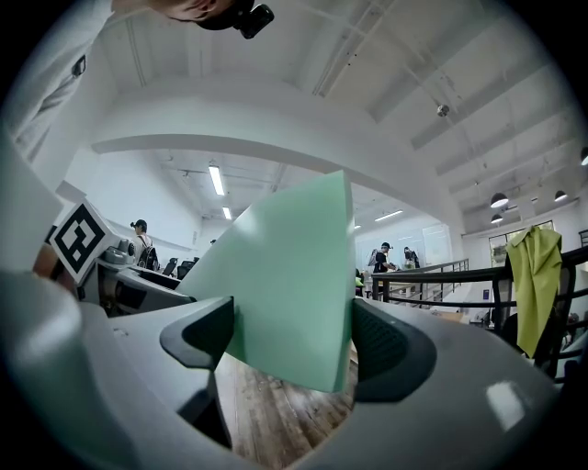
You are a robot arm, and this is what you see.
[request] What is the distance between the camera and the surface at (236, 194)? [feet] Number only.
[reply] 14
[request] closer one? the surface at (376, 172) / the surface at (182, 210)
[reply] surface at (376, 172)
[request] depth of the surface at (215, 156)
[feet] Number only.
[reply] 9
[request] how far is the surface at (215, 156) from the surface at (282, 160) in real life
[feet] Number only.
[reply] 8
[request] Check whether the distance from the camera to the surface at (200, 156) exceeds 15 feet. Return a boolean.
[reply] False
